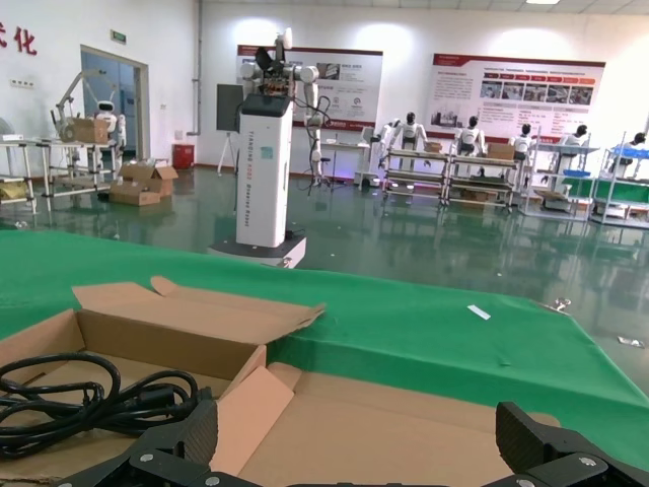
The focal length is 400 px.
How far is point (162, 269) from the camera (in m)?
0.779
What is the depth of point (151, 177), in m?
4.854
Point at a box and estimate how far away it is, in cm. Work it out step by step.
Location: (499, 151)
Opposite edges: (488, 150), (513, 153)
Size in the image = √((513 - 488)² + (153 - 150)²) = 25 px
Physical size ≈ 33.9 cm
Distance = focal length · physical size / size in the image = 400 · 33.9 / 25 = 542.4 cm
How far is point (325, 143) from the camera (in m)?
6.158
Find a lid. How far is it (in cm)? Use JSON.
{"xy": [219, 315], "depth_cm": 56.6}
